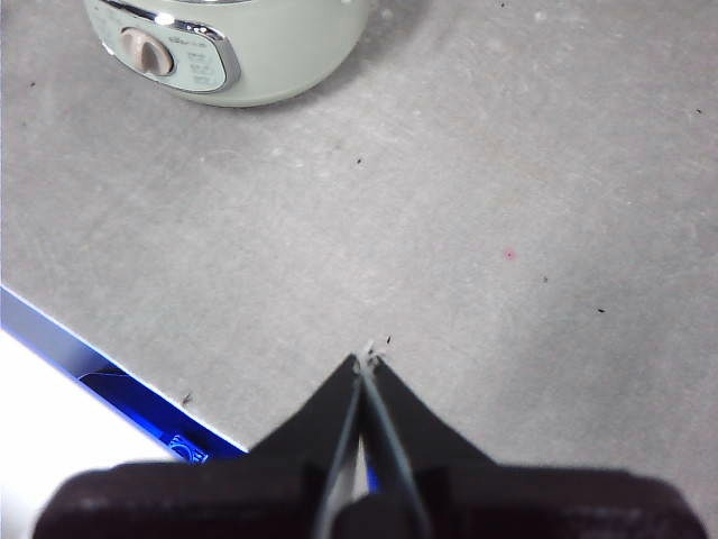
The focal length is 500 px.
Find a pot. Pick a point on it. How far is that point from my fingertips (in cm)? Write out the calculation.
Where the fingertips would meet: at (367, 365), depth ≈ 13.4 cm
Pot: at (293, 46), depth ≈ 39.4 cm
Ahead = object depth - fingertip depth = 39.4 - 13.4 = 26.0 cm
Right of the fingertips ≈ -5.8 cm
Down from the fingertips ≈ -19.8 cm
Distance = sqrt(ahead^2 + right^2 + down^2) = sqrt(26.0^2 + (-5.8)^2 + (-19.8)^2) = 33.2 cm
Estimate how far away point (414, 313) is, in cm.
42.1
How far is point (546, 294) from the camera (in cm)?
43.5
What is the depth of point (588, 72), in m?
0.508
